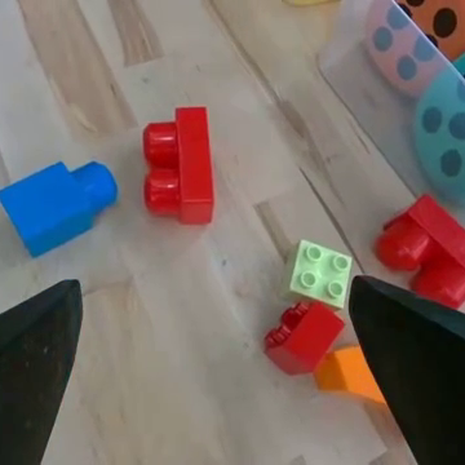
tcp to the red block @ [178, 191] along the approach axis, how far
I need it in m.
Around 0.129 m to go.
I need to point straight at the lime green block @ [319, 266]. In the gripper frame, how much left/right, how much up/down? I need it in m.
Aligning the claw with the lime green block @ [319, 266] in the gripper's frame takes 0.063 m right and 0.046 m down.
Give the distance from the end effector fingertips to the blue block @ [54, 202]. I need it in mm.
Around 137 mm, I'd say.
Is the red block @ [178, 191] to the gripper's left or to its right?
For the red block @ [178, 191], it's left.
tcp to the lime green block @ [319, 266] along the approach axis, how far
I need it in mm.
The lime green block @ [319, 266]: 118 mm.
